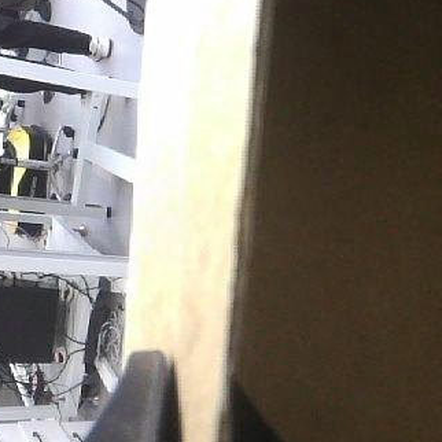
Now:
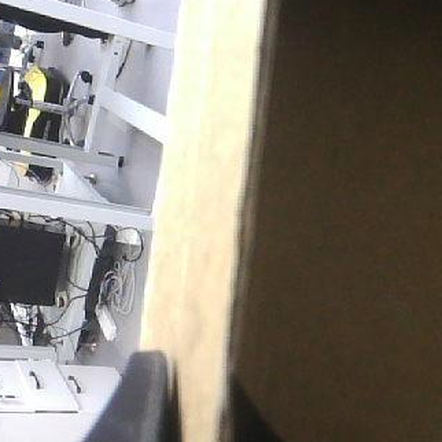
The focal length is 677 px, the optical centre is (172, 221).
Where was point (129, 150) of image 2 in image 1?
[116, 200]
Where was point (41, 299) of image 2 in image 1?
[40, 357]
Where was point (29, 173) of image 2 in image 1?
[19, 231]
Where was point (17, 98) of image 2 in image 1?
[1, 157]
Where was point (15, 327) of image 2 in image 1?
[16, 387]
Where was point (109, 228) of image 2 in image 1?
[102, 279]
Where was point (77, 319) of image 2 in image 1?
[77, 373]
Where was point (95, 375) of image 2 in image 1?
hidden
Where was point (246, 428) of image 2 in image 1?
on the gripper
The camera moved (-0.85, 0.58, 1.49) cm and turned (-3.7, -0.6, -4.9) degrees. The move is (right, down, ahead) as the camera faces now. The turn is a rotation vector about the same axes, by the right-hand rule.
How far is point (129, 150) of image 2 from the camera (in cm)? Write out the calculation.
Same point in image 1: (116, 200)
Lens distortion: small
With the camera's turn undone = (116, 200) rotated by (3.7, 0.6, 4.9) degrees = (127, 152)
Disparity in x = 127 - 129 = -2 px, too small to triangulate
Depth by eye ≈ 301.5 cm
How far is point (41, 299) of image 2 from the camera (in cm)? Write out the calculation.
Same point in image 1: (40, 357)
Lens distortion: small
With the camera's turn undone = (40, 357) rotated by (3.7, 0.6, 4.9) degrees = (40, 301)
Disparity in y = 301 - 299 = 2 px, too small to triangulate
Depth by eye ≈ 307.8 cm
